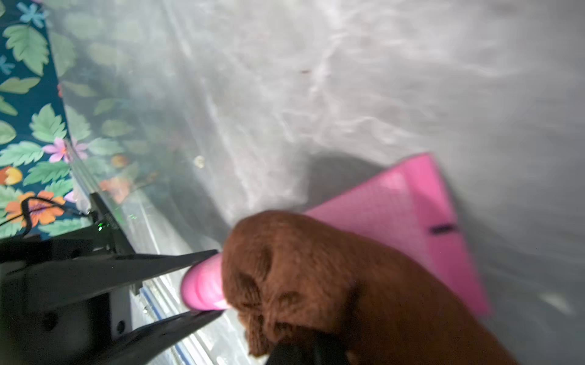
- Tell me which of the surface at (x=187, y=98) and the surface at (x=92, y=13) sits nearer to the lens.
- the surface at (x=187, y=98)
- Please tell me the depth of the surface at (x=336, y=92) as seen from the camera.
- 7.8cm
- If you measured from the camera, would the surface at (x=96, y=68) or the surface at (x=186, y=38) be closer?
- the surface at (x=186, y=38)
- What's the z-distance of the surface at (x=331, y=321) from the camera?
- 6.8cm
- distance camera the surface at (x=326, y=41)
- 7.7cm
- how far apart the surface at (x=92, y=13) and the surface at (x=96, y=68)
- 5.5cm
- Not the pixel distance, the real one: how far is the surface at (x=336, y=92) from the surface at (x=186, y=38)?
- 10.8cm
